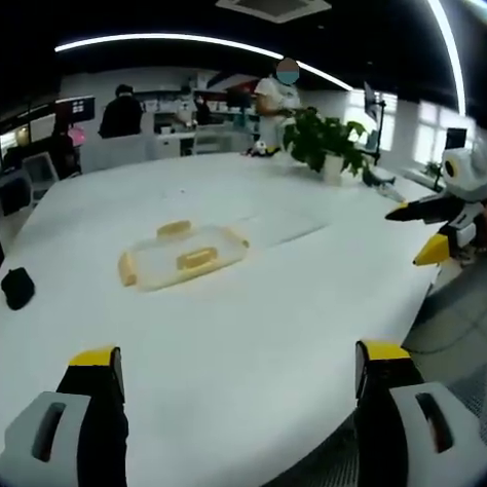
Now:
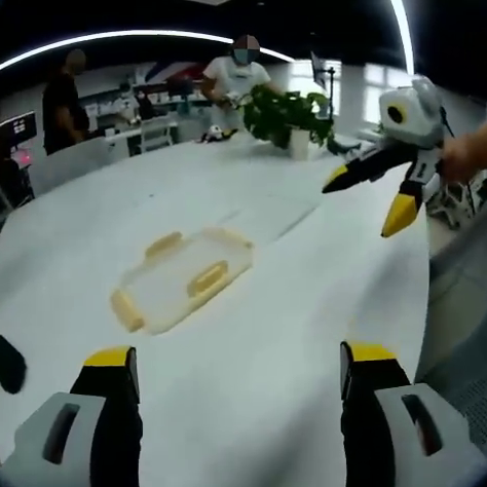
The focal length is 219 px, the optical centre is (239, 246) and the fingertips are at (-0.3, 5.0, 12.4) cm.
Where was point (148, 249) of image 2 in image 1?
[160, 228]
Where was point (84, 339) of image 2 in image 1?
[88, 286]
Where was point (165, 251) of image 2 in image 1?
[175, 234]
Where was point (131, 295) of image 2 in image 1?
[134, 258]
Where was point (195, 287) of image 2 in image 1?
[184, 262]
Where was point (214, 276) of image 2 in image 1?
[202, 258]
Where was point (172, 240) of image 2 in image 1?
[181, 227]
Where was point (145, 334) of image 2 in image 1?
[136, 289]
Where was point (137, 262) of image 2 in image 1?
[149, 237]
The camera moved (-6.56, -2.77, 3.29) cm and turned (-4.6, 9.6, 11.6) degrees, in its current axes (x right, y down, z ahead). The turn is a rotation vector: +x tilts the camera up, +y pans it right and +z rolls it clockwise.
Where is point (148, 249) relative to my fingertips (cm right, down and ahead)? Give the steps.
Same point in image 1: (160, 228)
Lens distortion: small
With the camera's turn undone = (160, 228) rotated by (4.6, -9.6, -11.6) degrees = (111, 230)
Parallax in x = 111 - 148 = -37 px
Pixels from centre = 111 - 239 = -128 px
Depth = (focal length × move right - pixels from centre × move ahead) / parallax = (219 × (-6.56) - (-128) × 3.29) / (-37) = (-1436.64 - (-421.12)) / (-37) = -1015.52 / (-37) = 27.4 cm
Right of the camera ≈ -12.2 cm
Down from the camera ≈ 0.3 cm
From the fingertips = (right, down, depth) - fingertips = (-12.2, 0.3, 27.4) - (-0.3, 5.0, 12.4) = (-11.9, -4.7, 15.0) cm
Between the fingers? no
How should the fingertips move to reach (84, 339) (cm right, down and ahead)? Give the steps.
Same point in image 1: (88, 286)
Lens distortion: too large to triangulate
Depth ≈ 19.1 cm
Right of the camera ≈ -18.2 cm
Down from the camera ≈ 10.9 cm
From the fingertips = (right, down, depth) - fingertips = (-18.2, 10.9, 19.1) - (-0.3, 5.0, 12.4) = (-17.9, 5.9, 6.7) cm
Between the fingers? no
